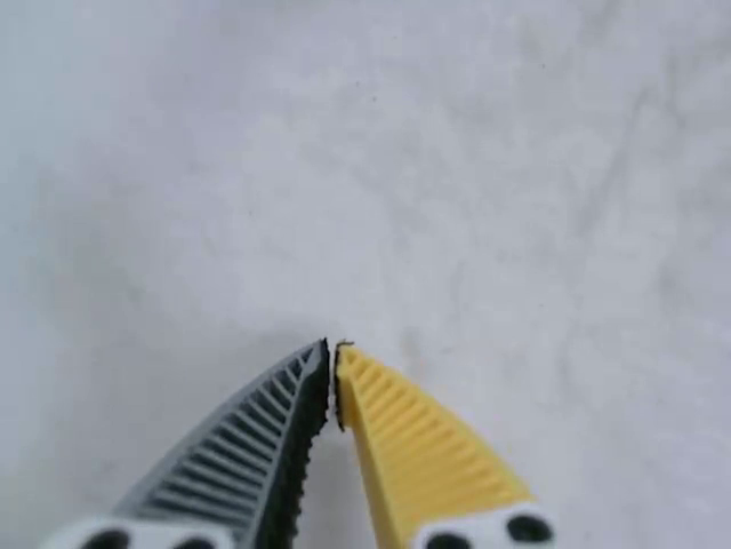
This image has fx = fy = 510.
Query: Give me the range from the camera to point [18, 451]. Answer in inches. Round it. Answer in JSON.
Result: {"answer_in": 6}
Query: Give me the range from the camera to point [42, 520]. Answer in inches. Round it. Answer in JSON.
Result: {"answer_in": 6}
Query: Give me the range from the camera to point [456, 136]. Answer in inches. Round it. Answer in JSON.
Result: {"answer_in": 6}
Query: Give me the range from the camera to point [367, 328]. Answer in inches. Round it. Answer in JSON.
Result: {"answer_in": 6}
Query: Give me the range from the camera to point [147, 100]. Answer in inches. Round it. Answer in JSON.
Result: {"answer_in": 7}
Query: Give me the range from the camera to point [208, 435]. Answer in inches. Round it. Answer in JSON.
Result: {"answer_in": 4}
